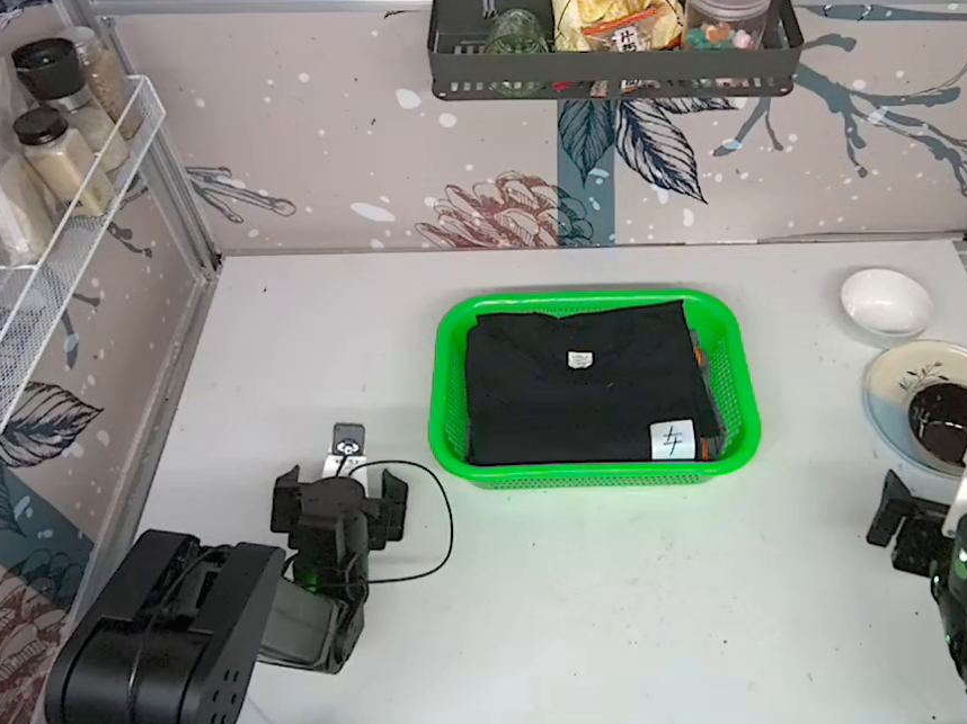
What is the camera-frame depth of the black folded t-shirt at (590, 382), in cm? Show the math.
Edge pixels: (464, 382), (715, 382)
Real span: about 31.0 cm
Span in pixels = 715 - 464 = 251 px
Focal length: about 820 px
Depth = focal length * real span / span in pixels = 820 * 31.0 / 251 = 101.3 cm
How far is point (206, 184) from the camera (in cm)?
118.2
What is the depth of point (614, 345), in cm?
104.3
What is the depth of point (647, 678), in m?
0.851
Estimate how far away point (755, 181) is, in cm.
122.7
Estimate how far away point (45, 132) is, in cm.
75.6
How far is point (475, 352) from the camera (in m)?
1.019
